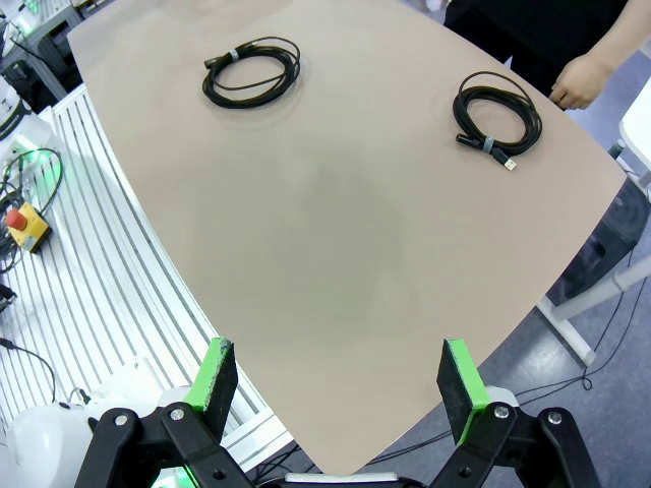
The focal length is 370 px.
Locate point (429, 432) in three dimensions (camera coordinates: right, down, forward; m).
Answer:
(0.350, 0.614, 1.118)

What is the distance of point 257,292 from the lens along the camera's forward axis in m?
0.407

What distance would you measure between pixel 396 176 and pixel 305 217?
0.409 feet

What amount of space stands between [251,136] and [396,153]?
19.9 cm

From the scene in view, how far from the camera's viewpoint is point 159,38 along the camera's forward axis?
0.622 m

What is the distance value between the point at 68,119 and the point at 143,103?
1.510 feet

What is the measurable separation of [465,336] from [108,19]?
1060mm

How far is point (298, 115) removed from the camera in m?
0.498

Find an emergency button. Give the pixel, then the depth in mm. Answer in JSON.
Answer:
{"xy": [23, 225], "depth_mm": 571}

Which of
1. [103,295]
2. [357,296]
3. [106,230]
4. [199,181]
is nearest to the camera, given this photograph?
[357,296]

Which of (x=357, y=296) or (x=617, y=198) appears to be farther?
(x=617, y=198)

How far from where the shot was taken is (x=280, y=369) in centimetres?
37.4

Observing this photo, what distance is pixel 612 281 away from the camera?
816 mm

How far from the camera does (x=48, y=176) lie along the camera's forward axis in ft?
2.296

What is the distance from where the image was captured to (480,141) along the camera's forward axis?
0.447 meters

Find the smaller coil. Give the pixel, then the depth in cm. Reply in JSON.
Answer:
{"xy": [497, 118], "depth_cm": 47.8}

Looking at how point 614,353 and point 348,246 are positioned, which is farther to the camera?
point 614,353

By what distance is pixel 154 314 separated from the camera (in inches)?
21.98

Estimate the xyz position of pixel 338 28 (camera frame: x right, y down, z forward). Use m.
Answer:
(0.020, -0.399, 0.575)
